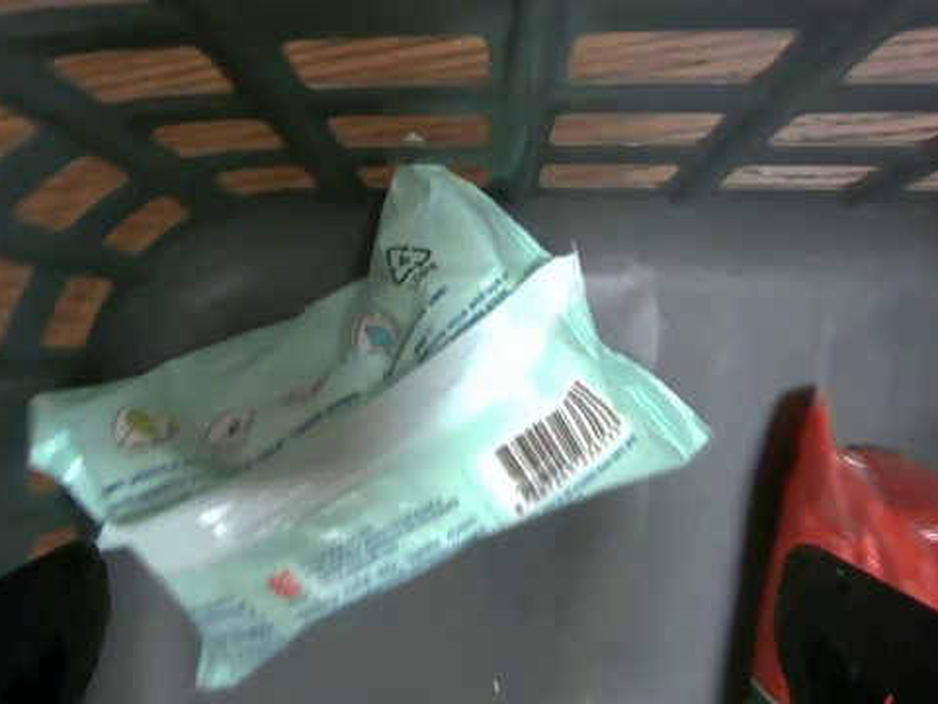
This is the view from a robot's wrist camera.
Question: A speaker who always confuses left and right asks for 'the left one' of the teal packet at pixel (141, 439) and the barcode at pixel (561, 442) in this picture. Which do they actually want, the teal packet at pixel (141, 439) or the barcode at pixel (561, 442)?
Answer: The barcode

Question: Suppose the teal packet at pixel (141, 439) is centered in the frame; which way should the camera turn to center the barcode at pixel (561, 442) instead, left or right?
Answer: Right

